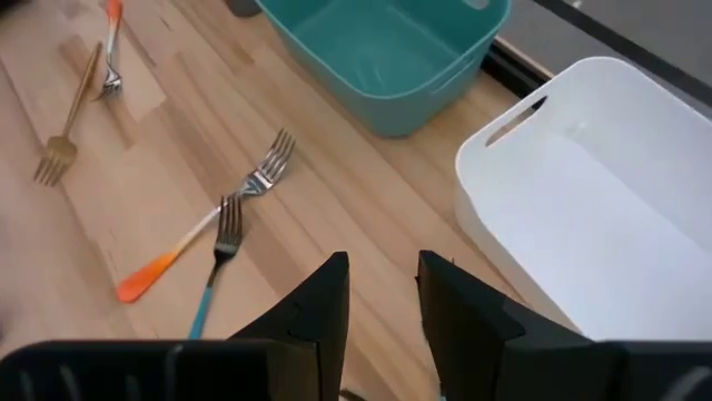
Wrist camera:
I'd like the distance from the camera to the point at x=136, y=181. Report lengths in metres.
It's roughly 0.351m from the lens.
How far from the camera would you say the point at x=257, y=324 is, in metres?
Somewhere near 0.063m.
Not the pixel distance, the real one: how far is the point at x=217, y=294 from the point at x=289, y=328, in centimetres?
Around 26.4cm, point to point.
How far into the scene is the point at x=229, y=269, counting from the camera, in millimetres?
It's 305mm away.
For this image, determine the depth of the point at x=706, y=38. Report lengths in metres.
Somewhere near 1.273m.
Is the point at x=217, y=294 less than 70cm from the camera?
Yes.
